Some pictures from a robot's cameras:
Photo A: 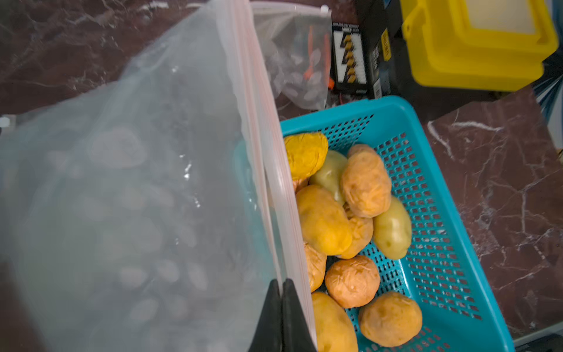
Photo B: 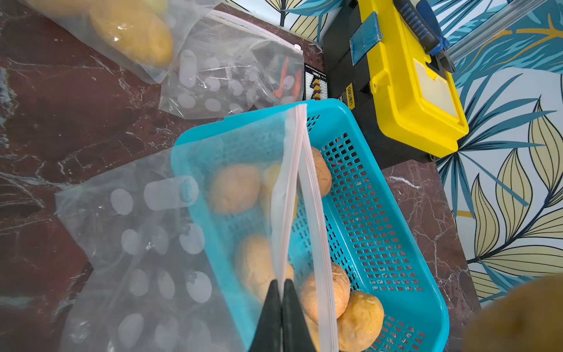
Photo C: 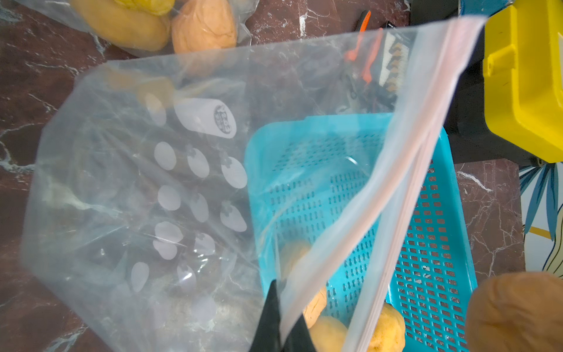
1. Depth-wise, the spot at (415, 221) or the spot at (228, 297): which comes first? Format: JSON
{"answer": "spot at (228, 297)"}
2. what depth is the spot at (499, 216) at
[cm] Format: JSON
{"answer_cm": 46.0}
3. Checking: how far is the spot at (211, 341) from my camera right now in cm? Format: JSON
{"answer_cm": 22.2}
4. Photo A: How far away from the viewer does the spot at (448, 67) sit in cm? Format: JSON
{"answer_cm": 23.8}
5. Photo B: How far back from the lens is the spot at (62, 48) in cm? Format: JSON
{"answer_cm": 25.0}
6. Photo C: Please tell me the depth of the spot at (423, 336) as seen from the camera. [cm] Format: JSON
{"answer_cm": 28.8}
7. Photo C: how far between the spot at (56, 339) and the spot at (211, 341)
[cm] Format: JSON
{"answer_cm": 14.4}
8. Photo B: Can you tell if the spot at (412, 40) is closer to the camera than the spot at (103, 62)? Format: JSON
{"answer": false}
